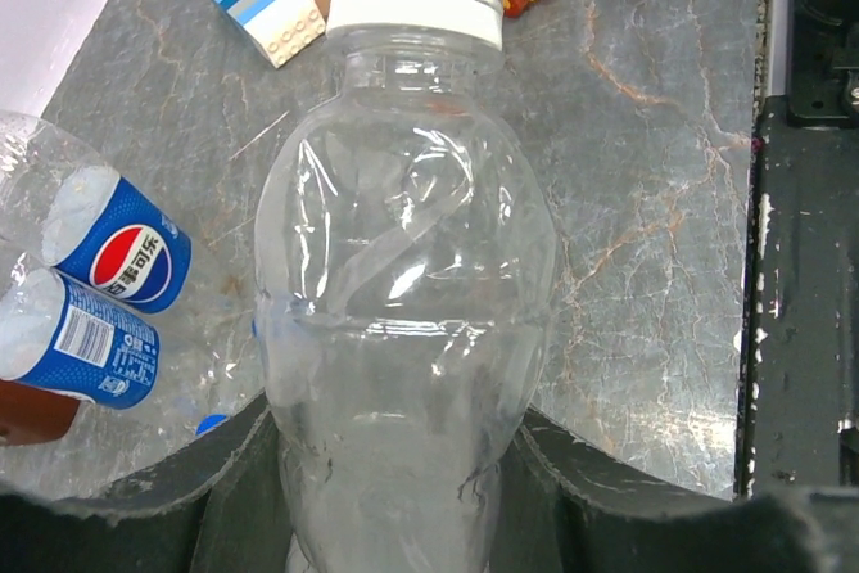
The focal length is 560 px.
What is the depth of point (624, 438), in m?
0.314
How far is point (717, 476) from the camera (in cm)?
29.3
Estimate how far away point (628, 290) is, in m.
0.346
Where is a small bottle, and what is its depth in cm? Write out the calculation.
Pixel: (48, 193)
Endpoints: (32, 254), (96, 152)
Size in the image = √((96 - 32)² + (254 - 152)²) = 120 px
Real size ≈ 6.4 cm
Distance from the camera = focal length × real size / size in the image = 560 × 6.4 / 120 = 29.9 cm
